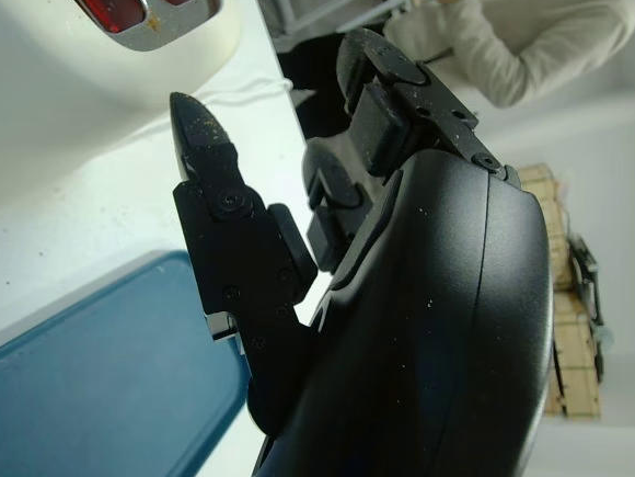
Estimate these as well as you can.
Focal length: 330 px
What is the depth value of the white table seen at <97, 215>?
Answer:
Around 9.6 inches.
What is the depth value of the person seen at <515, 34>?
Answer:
Around 29.8 inches.
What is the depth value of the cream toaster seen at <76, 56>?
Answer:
Around 3.8 inches.
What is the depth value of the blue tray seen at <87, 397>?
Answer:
Around 8.5 inches.
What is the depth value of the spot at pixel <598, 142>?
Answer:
Around 107.3 inches.
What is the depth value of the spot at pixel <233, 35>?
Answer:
Around 6.1 inches.
